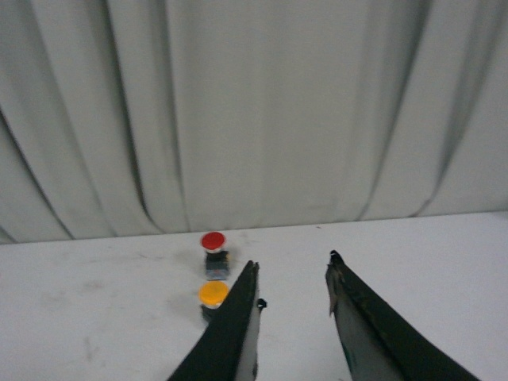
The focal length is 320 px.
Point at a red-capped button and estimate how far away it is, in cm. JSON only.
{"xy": [212, 241], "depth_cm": 47.6}
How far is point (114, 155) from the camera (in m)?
0.49
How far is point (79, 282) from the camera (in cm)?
51.4
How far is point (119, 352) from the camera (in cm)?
40.7
